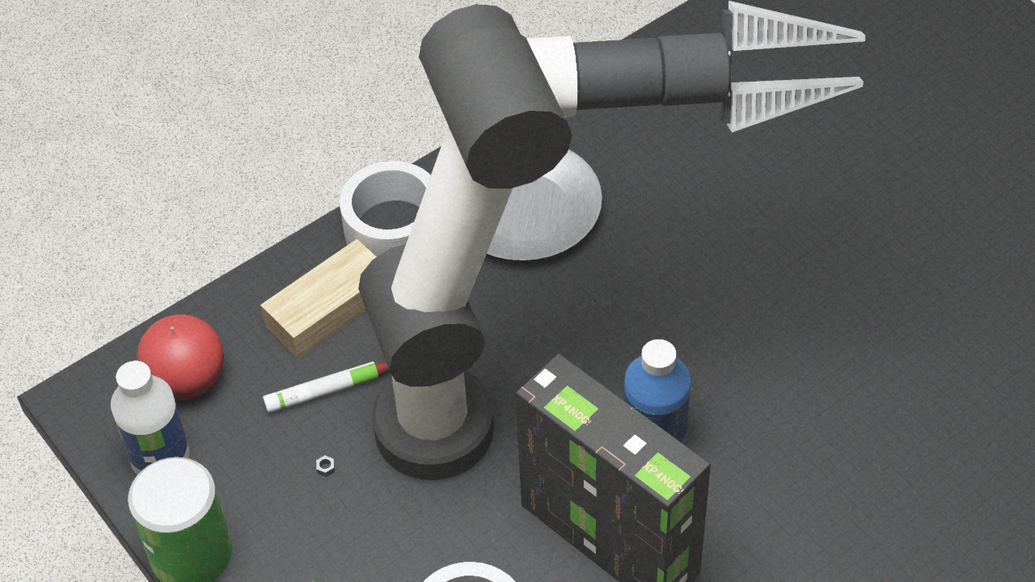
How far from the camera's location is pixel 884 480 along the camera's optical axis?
1.790 m

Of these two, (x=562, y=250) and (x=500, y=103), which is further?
(x=562, y=250)

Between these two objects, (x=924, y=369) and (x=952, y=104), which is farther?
(x=952, y=104)

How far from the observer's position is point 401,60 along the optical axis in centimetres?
315.5

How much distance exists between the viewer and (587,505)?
1.678 metres

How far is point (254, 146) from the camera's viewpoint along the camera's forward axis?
3.054 metres

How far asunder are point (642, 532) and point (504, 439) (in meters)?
0.236

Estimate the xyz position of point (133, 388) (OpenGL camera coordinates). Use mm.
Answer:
(-334, -85, -1713)

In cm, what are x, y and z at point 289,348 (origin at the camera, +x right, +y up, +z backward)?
(-22.0, -5.6, -189.3)

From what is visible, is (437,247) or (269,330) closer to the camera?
(437,247)

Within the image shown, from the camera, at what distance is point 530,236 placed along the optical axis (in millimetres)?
1965

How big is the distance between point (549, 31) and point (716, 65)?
1624 millimetres

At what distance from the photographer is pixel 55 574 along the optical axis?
261.6 centimetres

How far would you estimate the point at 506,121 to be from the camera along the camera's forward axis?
4.780ft

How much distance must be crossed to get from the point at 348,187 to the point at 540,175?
1.543 feet

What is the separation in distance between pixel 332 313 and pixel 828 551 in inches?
20.35

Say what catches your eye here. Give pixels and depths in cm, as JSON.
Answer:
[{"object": "bottle", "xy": [147, 417], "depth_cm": 173.5}]

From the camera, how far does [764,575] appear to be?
173.6 cm
